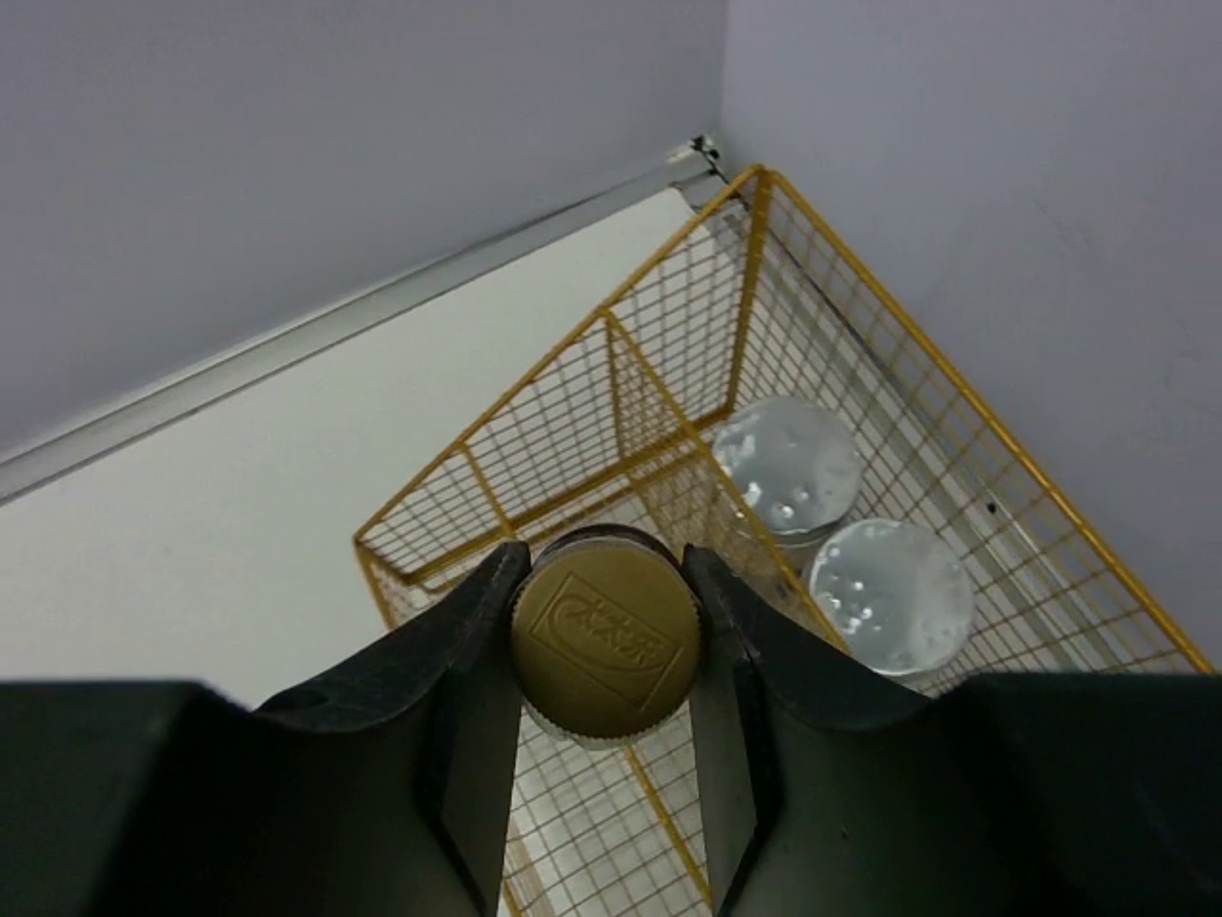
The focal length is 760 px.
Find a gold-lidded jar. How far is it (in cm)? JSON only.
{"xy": [606, 642], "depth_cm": 10.5}
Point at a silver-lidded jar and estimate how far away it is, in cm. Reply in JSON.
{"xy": [789, 465], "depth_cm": 27.9}
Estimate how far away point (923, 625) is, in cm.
25.1
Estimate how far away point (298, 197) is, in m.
0.479
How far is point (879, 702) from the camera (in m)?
0.072
